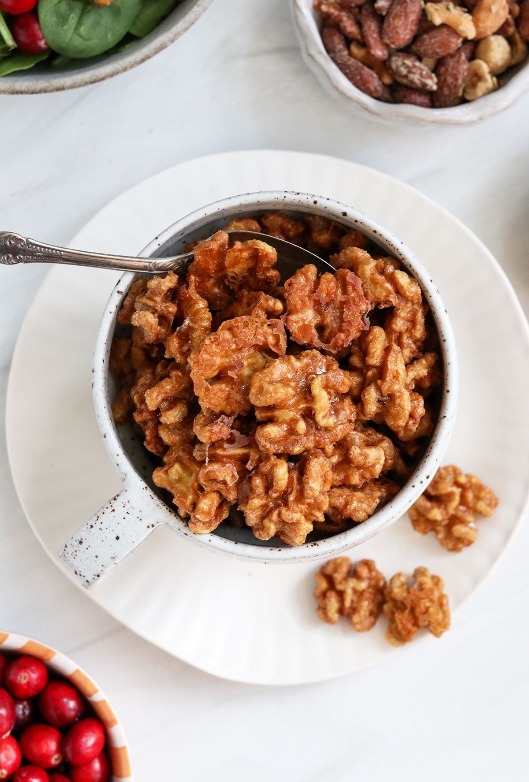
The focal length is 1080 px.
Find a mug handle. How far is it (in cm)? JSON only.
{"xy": [112, 534], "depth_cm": 32.8}
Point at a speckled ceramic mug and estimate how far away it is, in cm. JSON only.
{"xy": [137, 459], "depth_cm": 35.3}
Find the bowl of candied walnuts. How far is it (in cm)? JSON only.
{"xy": [269, 389], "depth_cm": 31.4}
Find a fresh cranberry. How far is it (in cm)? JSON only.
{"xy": [83, 741], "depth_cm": 39.9}
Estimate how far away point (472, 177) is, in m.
0.42
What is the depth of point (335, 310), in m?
0.33
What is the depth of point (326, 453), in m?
0.33
